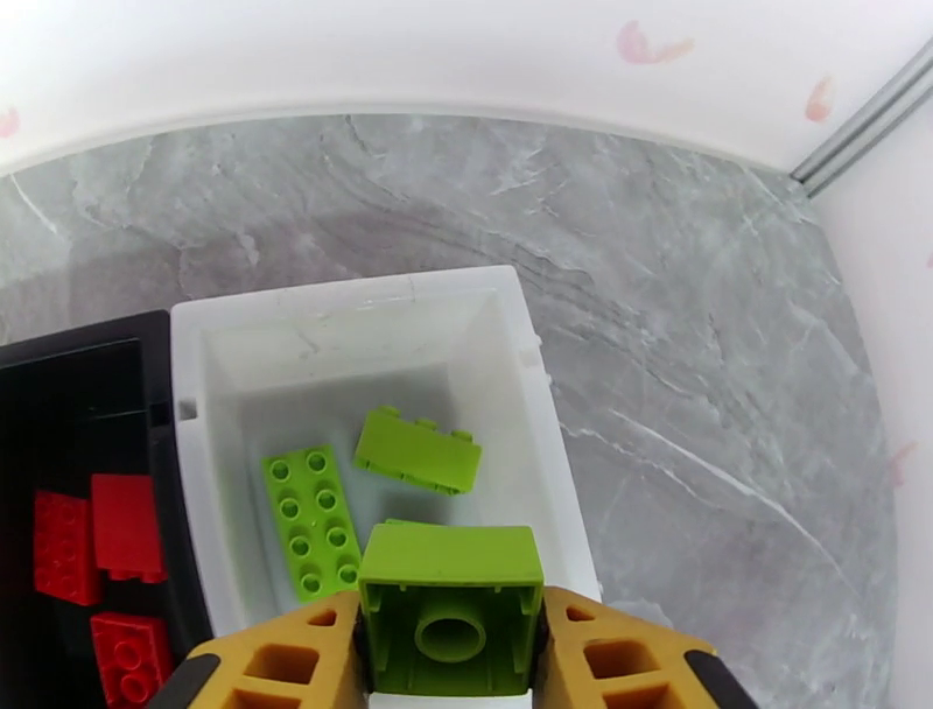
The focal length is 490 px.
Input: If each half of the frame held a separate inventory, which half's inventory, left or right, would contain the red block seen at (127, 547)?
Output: Left.
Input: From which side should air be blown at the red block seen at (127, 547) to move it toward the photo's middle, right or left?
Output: Left.
